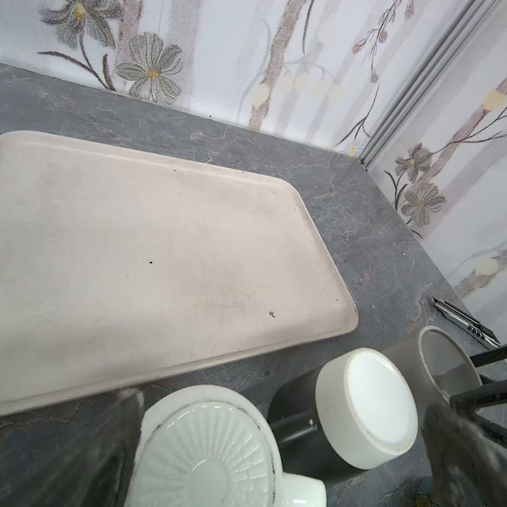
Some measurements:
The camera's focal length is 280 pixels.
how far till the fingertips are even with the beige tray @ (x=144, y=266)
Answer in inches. roughly 7 in
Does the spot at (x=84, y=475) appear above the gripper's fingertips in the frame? no
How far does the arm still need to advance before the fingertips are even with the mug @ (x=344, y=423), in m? roughly 0.05 m
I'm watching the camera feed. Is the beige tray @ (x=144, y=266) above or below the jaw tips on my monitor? above
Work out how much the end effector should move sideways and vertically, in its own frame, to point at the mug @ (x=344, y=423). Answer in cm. 4 cm to the right / 8 cm down
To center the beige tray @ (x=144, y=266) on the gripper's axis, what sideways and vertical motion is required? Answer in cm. 13 cm to the left / 5 cm down
